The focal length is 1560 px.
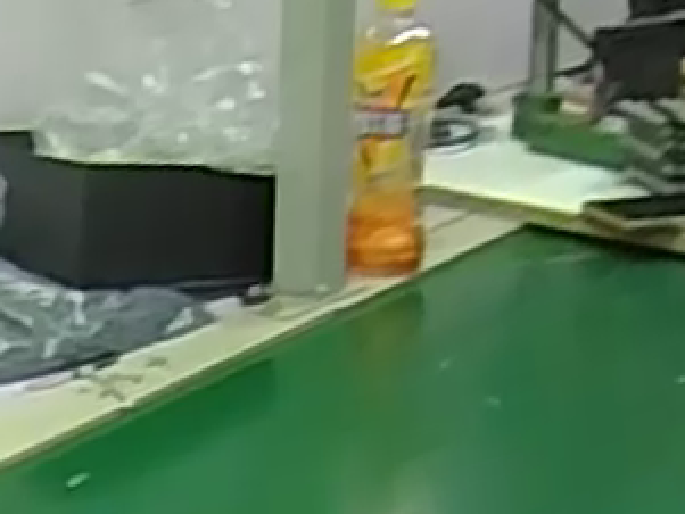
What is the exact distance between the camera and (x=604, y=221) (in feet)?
4.30

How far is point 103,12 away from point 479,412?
0.65 m

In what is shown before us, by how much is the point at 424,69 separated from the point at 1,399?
414 mm

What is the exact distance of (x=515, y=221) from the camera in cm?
133.5

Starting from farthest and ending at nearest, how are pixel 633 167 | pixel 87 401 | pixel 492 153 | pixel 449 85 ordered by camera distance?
pixel 449 85 > pixel 492 153 > pixel 633 167 > pixel 87 401

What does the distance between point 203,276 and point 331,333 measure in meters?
0.14

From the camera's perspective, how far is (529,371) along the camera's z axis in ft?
5.20

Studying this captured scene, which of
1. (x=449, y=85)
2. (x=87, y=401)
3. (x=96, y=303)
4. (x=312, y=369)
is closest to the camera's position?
(x=87, y=401)

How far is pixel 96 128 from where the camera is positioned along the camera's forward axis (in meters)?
1.13

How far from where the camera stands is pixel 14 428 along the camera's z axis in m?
0.91

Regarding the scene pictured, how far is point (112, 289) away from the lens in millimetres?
1062

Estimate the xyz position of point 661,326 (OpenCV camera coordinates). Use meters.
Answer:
(0.287, 0.063, 1.423)

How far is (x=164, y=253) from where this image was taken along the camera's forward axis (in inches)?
42.55

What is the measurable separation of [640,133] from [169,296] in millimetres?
529

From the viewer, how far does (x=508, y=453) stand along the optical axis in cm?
162.2

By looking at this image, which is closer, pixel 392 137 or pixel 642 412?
pixel 392 137

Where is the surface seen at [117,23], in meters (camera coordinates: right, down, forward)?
(-0.174, -0.180, 1.207)

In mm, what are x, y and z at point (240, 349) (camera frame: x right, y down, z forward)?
(-70, 63, 1059)

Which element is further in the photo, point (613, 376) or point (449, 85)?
point (449, 85)

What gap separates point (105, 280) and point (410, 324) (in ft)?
0.95

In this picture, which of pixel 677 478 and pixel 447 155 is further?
pixel 447 155

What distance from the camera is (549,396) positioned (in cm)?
156.9

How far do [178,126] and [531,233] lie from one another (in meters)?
0.40
